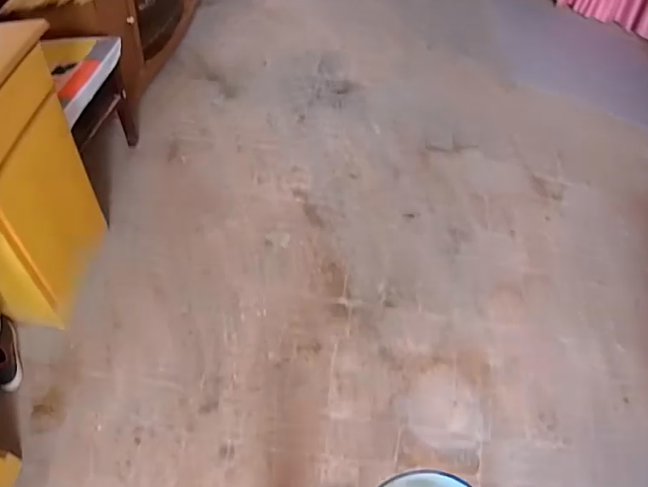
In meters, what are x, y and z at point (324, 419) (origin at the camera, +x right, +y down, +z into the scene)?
(0.005, 0.481, 1.398)

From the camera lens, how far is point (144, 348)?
1.460 m

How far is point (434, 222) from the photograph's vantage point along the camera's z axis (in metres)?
1.869

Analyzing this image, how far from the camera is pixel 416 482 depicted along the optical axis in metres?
0.448

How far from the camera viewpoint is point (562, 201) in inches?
80.14

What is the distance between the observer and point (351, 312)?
1608 millimetres

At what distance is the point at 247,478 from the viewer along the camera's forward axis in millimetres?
1269

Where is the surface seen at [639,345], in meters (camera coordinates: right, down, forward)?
(1.159, 0.318, 1.649)

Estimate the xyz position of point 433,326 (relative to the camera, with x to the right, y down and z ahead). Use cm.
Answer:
(34.5, 25.4, 162.5)

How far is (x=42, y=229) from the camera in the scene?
1188 millimetres

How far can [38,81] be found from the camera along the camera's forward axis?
1.058 metres

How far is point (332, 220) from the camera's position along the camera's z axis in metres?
1.820
